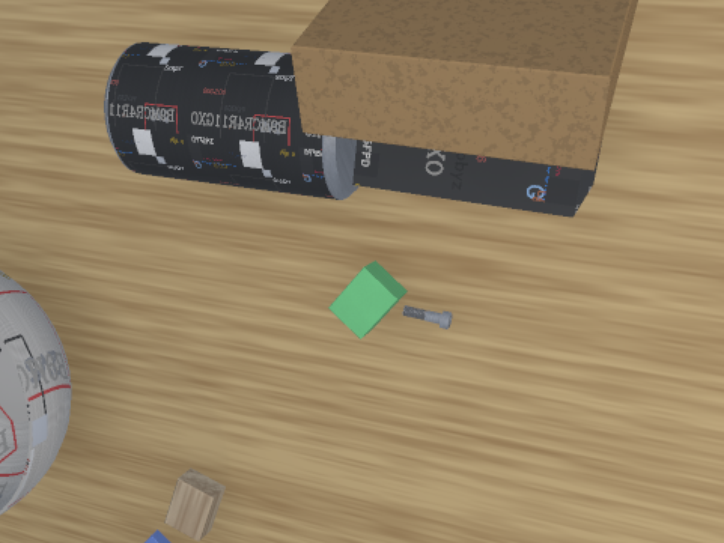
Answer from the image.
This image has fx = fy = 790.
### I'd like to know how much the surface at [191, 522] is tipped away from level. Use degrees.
Approximately 0 deg

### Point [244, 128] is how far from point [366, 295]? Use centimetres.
Approximately 10.6 centimetres

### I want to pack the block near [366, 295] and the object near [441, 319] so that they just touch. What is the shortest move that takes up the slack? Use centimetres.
Approximately 0.4 centimetres

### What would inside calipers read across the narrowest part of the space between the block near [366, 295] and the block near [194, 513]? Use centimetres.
Approximately 14.9 centimetres

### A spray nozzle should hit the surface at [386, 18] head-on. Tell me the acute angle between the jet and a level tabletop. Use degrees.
Approximately 30 deg

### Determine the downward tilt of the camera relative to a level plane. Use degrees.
Approximately 68 deg

